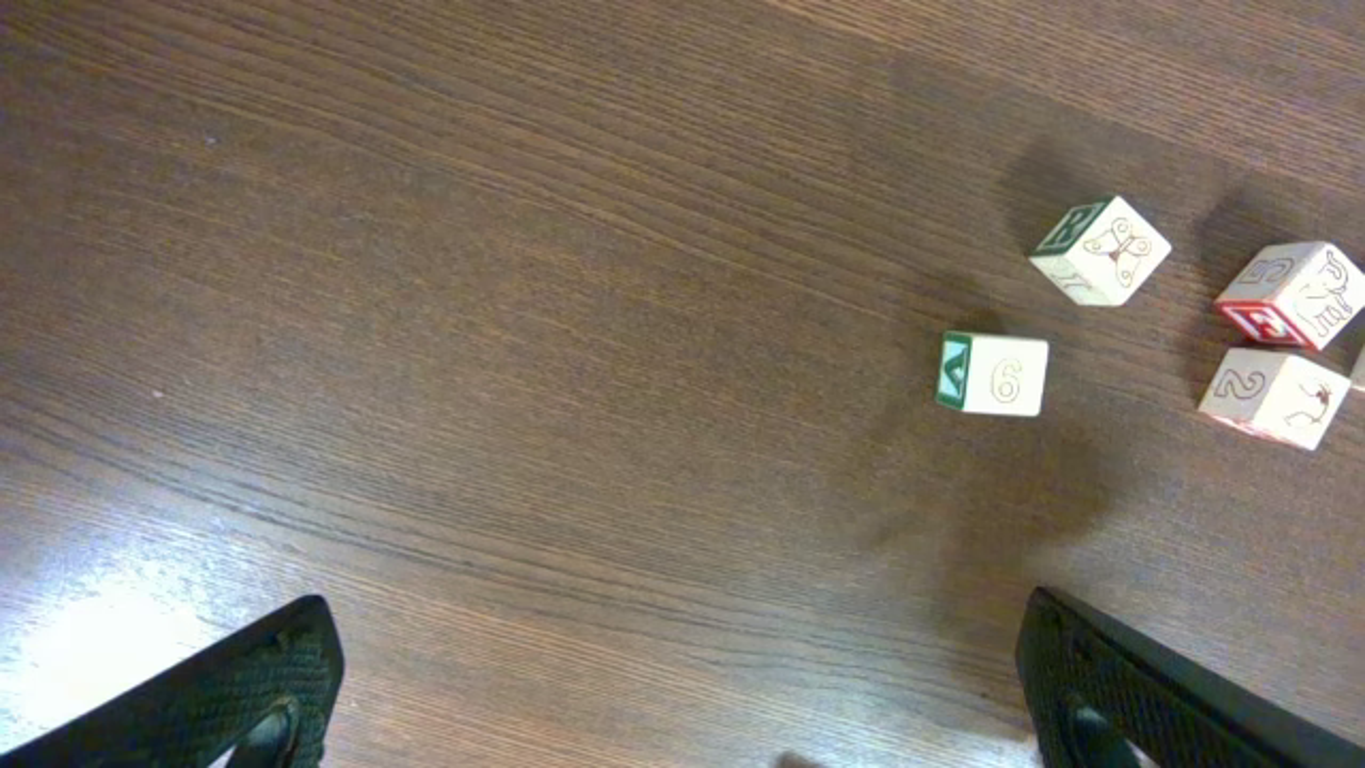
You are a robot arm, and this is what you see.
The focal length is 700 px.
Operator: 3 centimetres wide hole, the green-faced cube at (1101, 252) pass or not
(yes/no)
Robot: No
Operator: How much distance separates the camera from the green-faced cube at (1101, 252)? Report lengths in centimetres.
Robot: Approximately 26.1 centimetres.
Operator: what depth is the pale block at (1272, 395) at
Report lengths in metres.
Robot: I'd estimate 0.272 metres.
